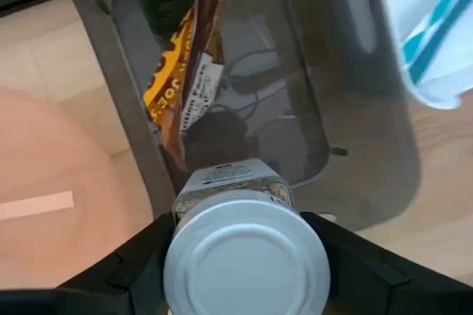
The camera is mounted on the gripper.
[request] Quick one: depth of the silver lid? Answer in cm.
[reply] 7.4 cm or so.
